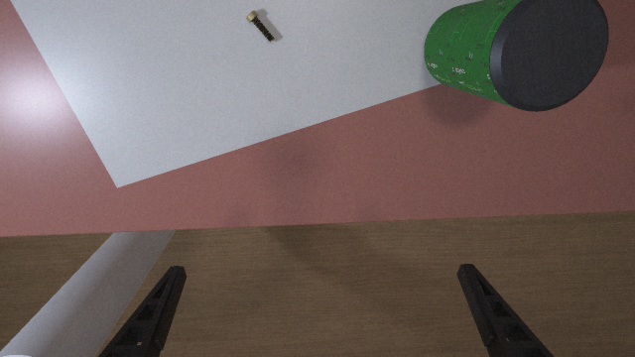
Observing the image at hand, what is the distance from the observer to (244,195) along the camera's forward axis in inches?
13.87

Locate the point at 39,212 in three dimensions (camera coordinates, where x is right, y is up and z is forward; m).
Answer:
(-0.267, -0.033, 0.348)

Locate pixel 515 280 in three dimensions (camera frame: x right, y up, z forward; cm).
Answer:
(74.7, -38.4, 136.8)

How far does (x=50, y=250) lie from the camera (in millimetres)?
1230

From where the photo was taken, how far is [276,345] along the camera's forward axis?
142.8 cm

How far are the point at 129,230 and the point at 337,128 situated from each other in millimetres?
229

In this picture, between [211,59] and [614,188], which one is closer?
[211,59]

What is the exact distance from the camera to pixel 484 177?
0.357 m

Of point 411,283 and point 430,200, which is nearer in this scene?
point 430,200

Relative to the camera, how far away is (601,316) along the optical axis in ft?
4.770

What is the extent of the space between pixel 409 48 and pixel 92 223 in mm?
339

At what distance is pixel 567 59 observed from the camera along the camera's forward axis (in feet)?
0.651

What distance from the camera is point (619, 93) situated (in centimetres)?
33.3

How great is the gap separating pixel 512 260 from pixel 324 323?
0.739 m

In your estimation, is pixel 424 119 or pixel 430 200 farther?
pixel 430 200

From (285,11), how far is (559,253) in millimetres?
1444

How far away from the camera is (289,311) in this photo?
1.371 meters
